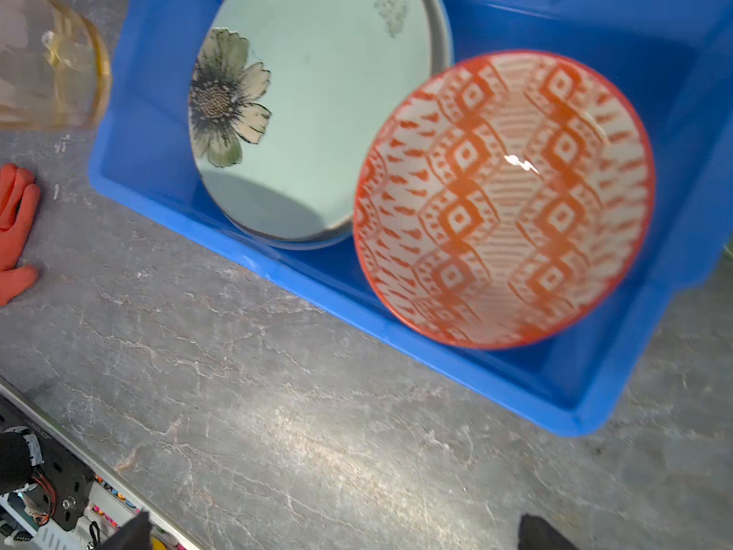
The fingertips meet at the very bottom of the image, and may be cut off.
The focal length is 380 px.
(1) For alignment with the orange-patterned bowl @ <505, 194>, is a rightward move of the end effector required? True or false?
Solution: true
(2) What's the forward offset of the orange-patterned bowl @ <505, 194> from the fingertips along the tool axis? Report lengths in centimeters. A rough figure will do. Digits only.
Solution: 14
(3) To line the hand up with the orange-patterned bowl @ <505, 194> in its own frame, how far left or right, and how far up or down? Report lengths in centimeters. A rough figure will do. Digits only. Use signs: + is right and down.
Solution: 9, -5
